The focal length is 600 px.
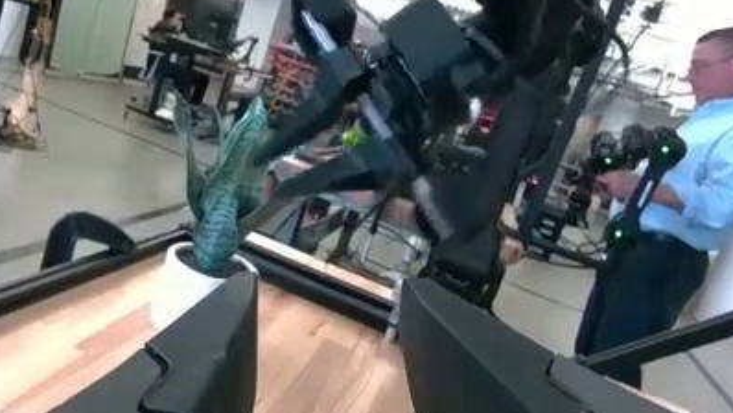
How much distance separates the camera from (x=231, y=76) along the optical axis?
500.3 cm

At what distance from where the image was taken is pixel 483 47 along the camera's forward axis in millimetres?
361

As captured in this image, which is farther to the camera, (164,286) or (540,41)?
(164,286)

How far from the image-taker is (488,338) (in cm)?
8.3

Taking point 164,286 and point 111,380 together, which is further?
point 164,286

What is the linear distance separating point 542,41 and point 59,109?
5.502 metres

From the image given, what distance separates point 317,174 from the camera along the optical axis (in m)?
0.359

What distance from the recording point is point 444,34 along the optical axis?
1.106ft

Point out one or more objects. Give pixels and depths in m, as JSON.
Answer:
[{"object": "table", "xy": [330, 349], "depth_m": 0.675}]

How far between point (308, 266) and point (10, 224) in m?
2.439

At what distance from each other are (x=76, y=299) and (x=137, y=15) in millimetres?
4926

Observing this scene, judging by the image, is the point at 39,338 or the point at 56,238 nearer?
the point at 39,338

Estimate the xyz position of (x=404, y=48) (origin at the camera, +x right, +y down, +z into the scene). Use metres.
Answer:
(0.020, -0.086, 0.330)

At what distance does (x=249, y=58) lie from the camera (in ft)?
16.419

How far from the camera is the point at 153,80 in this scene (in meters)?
4.993

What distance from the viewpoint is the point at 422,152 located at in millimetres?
363

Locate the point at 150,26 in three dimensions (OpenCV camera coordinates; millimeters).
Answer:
(-1852, -1540, 4896)

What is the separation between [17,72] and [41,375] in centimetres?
481.8
